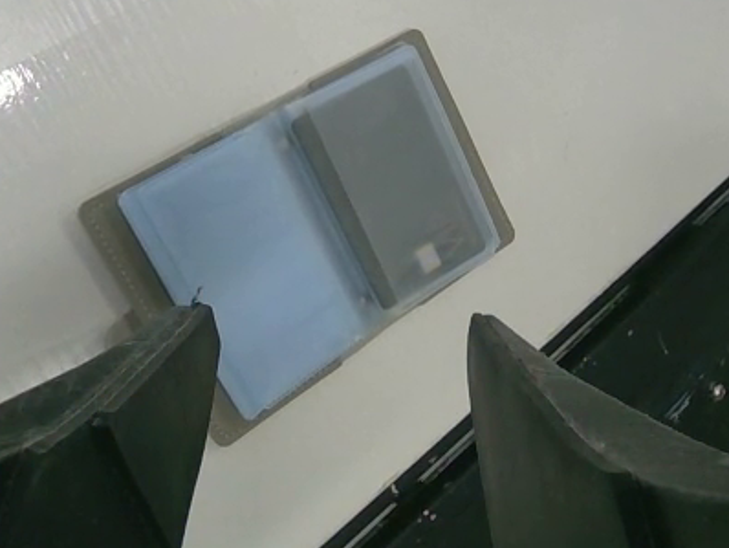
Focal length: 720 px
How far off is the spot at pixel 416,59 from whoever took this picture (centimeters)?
approx. 28.8 cm

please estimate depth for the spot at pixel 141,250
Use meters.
approx. 0.250 m

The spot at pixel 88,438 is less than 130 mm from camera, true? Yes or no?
yes

